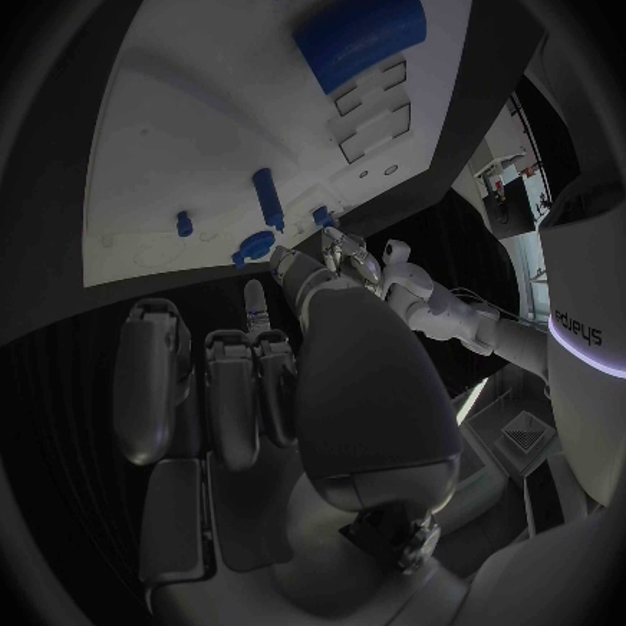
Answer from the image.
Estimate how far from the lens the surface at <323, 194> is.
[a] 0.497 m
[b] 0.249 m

b

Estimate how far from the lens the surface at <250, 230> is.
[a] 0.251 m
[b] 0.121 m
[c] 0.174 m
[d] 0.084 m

a

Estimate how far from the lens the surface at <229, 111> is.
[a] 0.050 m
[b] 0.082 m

b

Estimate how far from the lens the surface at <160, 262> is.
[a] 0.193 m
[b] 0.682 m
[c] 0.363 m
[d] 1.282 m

a

